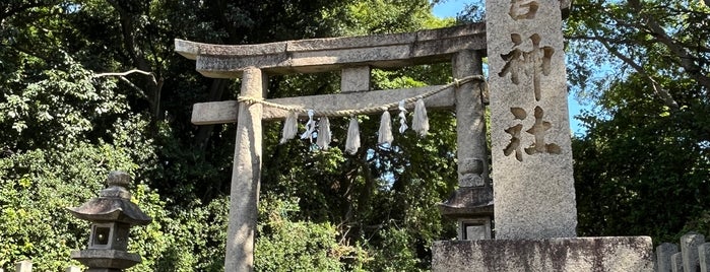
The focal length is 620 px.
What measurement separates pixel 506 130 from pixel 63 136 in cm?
747

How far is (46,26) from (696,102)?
1083 cm

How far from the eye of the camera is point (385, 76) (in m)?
11.7

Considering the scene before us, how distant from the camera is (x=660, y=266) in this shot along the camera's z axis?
5113 mm

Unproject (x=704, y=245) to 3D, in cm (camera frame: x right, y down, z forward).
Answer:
(233, 73, 415)

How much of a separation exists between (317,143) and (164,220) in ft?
11.1

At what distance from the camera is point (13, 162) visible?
857 centimetres

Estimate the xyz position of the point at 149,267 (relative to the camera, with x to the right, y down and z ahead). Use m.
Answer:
(-2.86, 1.83, 8.66)

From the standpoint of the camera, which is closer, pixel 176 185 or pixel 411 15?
pixel 176 185

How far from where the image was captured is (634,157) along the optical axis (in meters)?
10.1

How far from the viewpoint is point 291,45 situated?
7.33 m

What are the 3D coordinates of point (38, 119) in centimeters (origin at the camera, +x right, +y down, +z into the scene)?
(-439, -23, 862)

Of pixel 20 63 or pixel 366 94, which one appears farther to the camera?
pixel 20 63

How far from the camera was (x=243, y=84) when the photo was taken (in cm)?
751

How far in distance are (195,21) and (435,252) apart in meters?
8.19

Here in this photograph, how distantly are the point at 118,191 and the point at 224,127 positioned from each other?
21.3 feet

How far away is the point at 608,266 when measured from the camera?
2754 mm

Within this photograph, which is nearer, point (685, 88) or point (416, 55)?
point (416, 55)

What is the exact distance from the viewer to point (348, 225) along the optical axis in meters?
12.5

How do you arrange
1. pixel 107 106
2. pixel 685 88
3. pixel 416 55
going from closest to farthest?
pixel 416 55 < pixel 107 106 < pixel 685 88

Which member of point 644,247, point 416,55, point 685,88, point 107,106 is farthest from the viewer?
point 685,88

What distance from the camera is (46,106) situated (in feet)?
28.4

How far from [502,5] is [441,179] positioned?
10.2 metres
